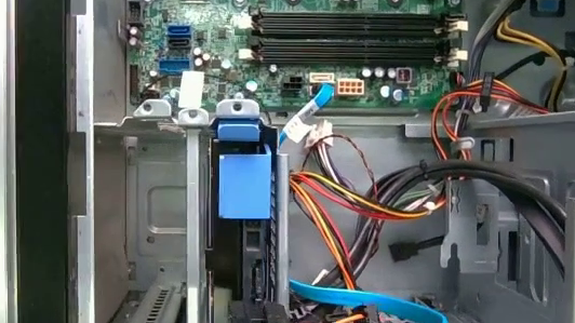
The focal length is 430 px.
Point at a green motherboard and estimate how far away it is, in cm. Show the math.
Location: (255, 10)
Edge pixels: (130, 0), (460, 0)
Apparent span = 460 - 130 = 330 px
Real span ≈ 24.4 cm
Depth = focal length * real span / apparent span = 430 * 24.4 / 330 = 31.8 cm
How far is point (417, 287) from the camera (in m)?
0.338
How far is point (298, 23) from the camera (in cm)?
31.2
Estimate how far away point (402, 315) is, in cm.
19.4
